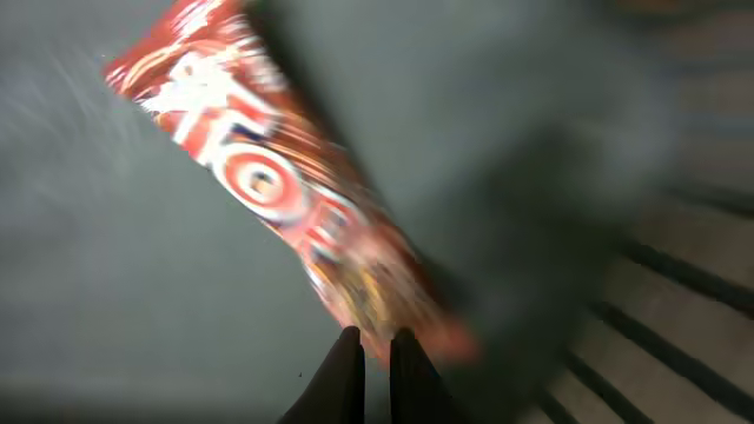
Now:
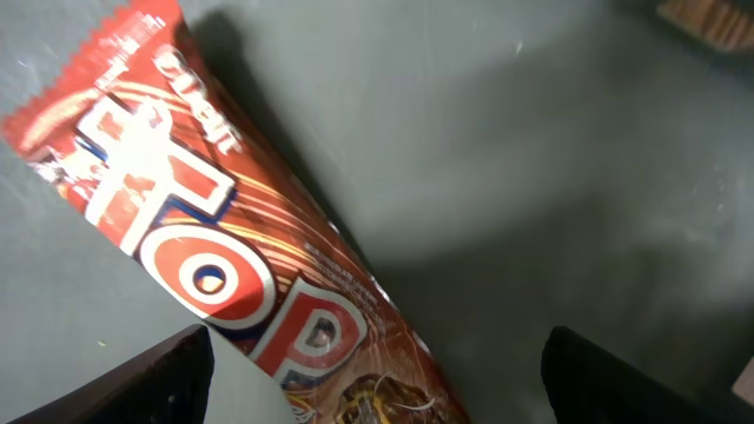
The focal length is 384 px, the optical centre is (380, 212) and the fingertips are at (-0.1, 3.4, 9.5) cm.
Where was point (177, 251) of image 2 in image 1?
[238, 162]
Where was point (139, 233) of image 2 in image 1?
[211, 149]
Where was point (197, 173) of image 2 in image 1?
[251, 107]
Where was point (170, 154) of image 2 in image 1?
[233, 93]
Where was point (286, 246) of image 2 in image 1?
[314, 162]
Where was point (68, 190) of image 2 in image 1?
[161, 118]
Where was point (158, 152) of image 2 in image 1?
[225, 91]
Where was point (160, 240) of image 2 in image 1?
[226, 154]
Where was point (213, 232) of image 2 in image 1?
[263, 149]
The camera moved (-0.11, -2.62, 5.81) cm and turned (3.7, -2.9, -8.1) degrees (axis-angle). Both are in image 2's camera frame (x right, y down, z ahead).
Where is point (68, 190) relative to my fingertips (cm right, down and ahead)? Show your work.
In image 1: (161, 118)
Lens distortion: small
Without the rotation = (161, 118) rotated by (-3.7, 2.9, 8.1) degrees = (202, 119)
Disparity in x = 202 − 68 = 134 px
Pixels from centre = 202 − 380 = -178 px
Depth = (focal length × move right − pixels from centre × move ahead) / disparity = (384 × (-0.11) − (-178) × 5.81) / 134 = (-42.24 − (-1034.18)) / 134 = 991.94 / 134 = 7.4 cm
Right of the camera = (x − centre x) × depth / focal length = (68 − 380) × 7.4 / 384 = -6.0 cm
Down from the camera = (y − centre y) × depth / focal length = (190 − 212) × 7.4 / 384 = -0.4 cm
From the fingertips = (right, down, depth) − fingertips = (-6.0, -0.4, 7.4) − (-0.1, 3.4, 9.5) = (-5.9, -3.8, -2.1) cm
If I closed now, would that point be between the fingertips? no
